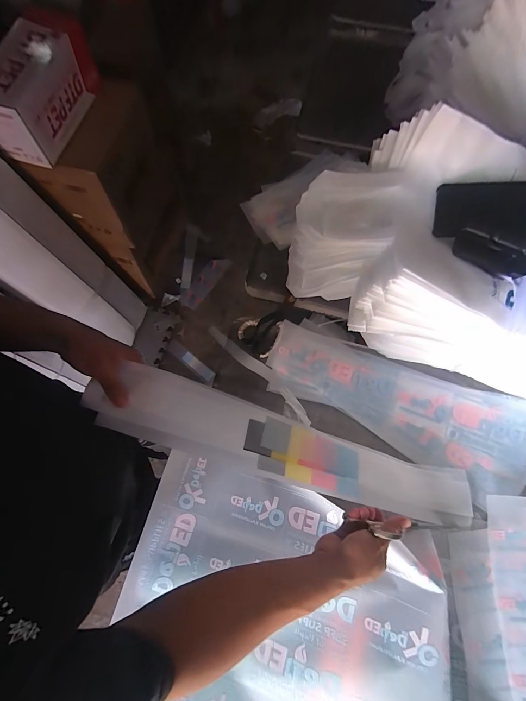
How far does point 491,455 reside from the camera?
0.557 m

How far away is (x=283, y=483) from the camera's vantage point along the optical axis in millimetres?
513

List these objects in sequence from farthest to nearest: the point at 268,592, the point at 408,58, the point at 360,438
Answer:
1. the point at 408,58
2. the point at 360,438
3. the point at 268,592

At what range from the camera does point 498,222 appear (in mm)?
475

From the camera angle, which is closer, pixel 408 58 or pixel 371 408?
pixel 371 408

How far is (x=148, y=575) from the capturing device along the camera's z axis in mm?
457

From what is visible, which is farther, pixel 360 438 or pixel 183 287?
pixel 183 287

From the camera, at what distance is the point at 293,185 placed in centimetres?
74.6

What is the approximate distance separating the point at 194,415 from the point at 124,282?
1173 millimetres

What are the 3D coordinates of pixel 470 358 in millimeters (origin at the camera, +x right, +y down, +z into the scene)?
(341, 18, 526)

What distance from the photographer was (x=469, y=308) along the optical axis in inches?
16.67

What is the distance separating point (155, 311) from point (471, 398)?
1.344 m

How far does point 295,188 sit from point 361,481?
0.635m

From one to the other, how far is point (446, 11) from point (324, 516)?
1009 millimetres

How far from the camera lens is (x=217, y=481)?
20.29 inches

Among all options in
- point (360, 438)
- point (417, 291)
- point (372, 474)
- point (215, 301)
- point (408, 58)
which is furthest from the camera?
point (215, 301)

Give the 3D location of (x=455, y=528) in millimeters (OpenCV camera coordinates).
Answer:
(310, 291, 486)

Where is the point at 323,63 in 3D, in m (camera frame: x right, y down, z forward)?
(0.195, -0.937, 1.135)

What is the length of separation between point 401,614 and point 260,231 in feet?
2.443

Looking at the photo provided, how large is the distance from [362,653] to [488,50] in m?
1.009

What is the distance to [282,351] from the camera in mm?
608

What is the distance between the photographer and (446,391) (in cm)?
59.1
